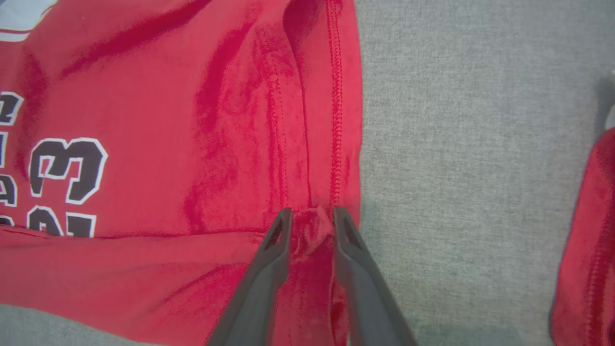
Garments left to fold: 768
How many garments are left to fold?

There are 768 garments left to fold.

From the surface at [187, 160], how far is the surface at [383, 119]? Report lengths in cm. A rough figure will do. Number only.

11

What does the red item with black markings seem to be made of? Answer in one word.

Fabric

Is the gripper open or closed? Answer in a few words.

Nearly closed, pinching red cloth

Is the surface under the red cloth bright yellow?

No, the surface under the red cloth is grey.

